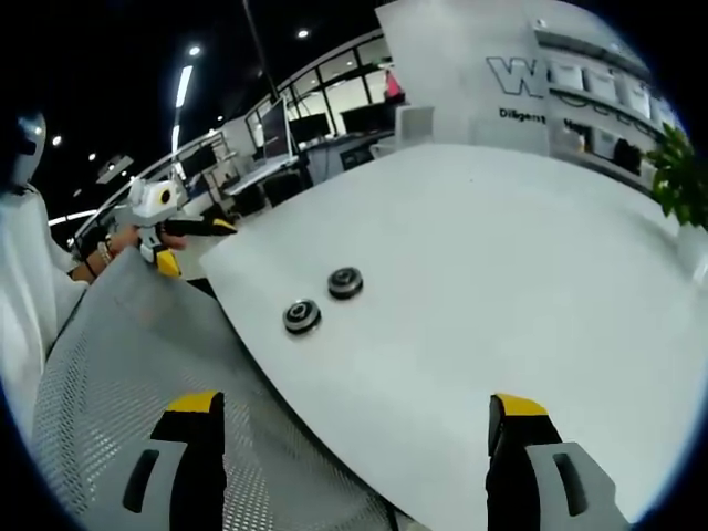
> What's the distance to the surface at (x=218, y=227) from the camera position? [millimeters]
335 millimeters
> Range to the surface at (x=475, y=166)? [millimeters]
596 millimeters
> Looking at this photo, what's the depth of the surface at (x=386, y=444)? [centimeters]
14.4 centimeters
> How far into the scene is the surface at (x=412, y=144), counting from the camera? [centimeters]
157.4 centimeters
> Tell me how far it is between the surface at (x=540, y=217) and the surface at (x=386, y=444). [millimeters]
429 millimeters
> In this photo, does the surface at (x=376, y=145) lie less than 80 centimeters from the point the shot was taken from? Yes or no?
no
